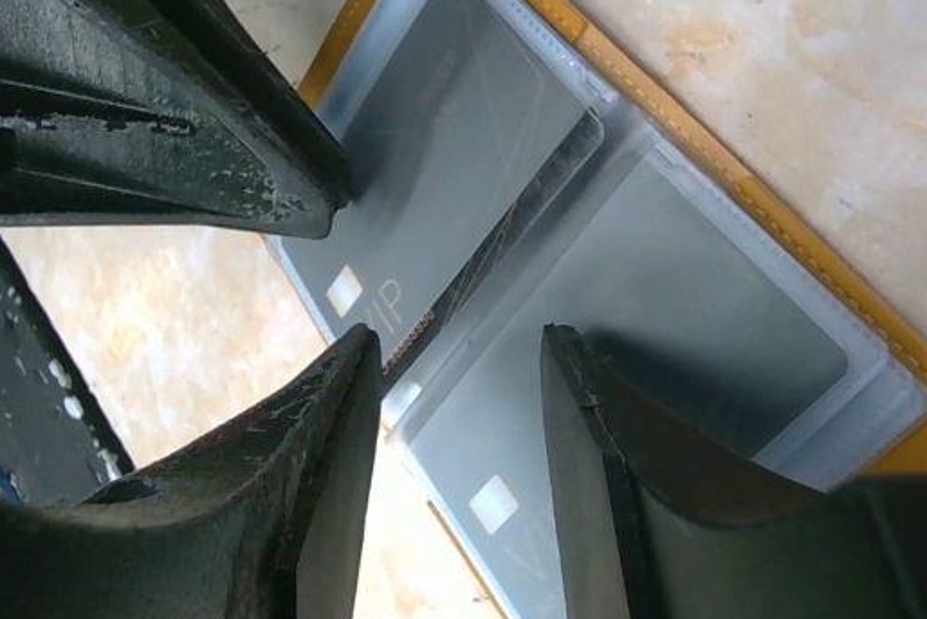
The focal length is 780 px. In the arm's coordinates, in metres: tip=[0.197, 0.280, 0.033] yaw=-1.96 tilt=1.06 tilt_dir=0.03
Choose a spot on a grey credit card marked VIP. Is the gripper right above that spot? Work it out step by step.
Grey credit card marked VIP: pixel (466, 120)
Going straight down, the gripper lands at: (513, 335)
Error right in the picture ≈ -0.011 m
Error up in the picture ≈ 0.045 m
Picture right, in the arm's axes = (cos(yaw), sin(yaw)) = (cos(-1.96), sin(-1.96)) = (-0.379, -0.925)
Picture up, in the arm's axes = (-sin(yaw), cos(yaw)) = (0.925, -0.379)
Move = error right × picture right + error up × picture up = -0.011 × (-0.379, -0.925) + 0.045 × (0.925, -0.379) = (0.046, -0.007) m
Target = tip + move = (0.197, 0.280) + (0.046, -0.007) = (0.243, 0.273) m
Length of the move = √(0.046² + (-0.007)²) = 0.047 m
Lined up (within 0.02 m)? 0.047 ≥ 0.02, so no
